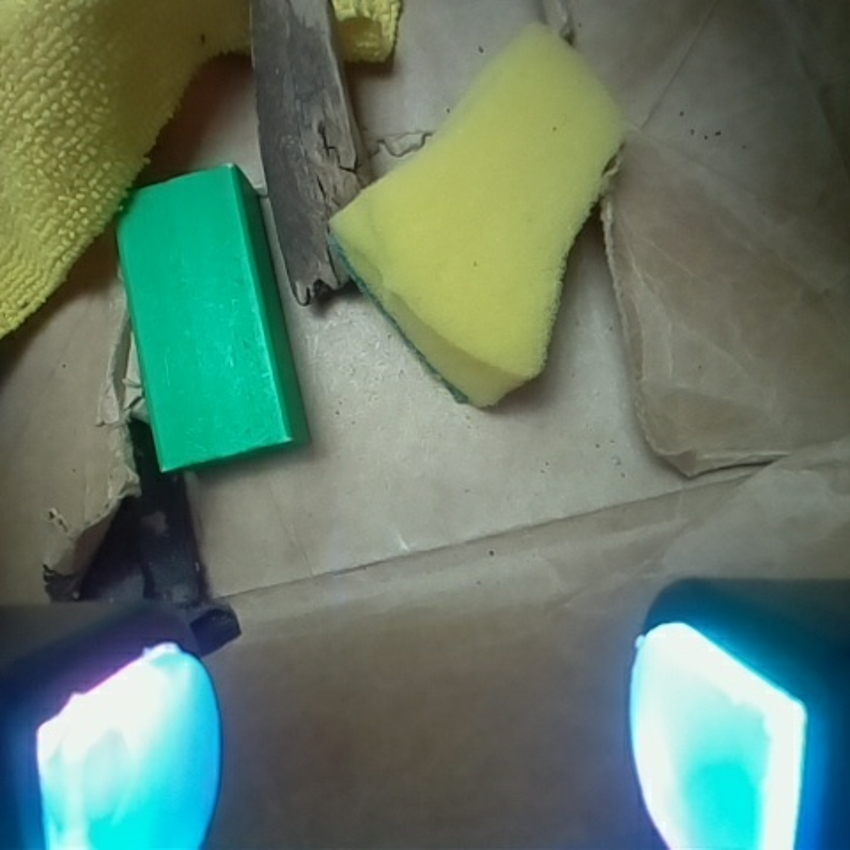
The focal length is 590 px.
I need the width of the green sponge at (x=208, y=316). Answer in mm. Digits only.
31

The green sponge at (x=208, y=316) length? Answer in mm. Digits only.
60

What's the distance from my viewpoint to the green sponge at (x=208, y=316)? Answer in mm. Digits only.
118

